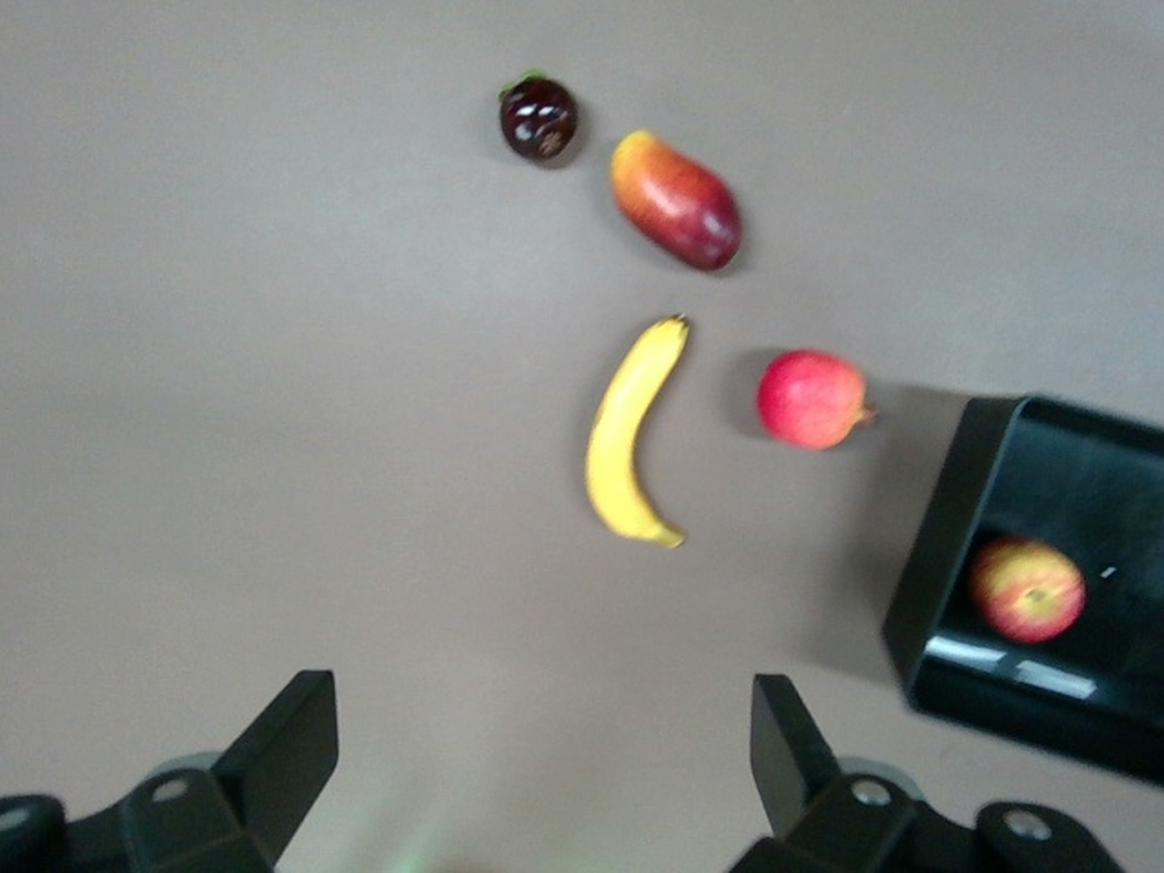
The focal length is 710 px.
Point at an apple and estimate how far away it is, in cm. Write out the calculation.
Location: (1028, 590)
Edge pixels: (989, 623), (1060, 553)
Size in the image = √((1060 - 989)² + (623 - 553)²) = 100 px
Actual size ≈ 7.2 cm
Distance from the camera = focal length · actual size / size in the image = 710 · 7.2 / 100 = 51.1 cm
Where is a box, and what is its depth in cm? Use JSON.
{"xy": [1061, 473], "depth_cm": 55.9}
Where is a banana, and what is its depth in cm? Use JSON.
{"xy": [621, 501], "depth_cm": 57.8}
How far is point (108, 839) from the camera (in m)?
0.100
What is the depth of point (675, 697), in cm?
63.6
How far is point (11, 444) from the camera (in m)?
0.683
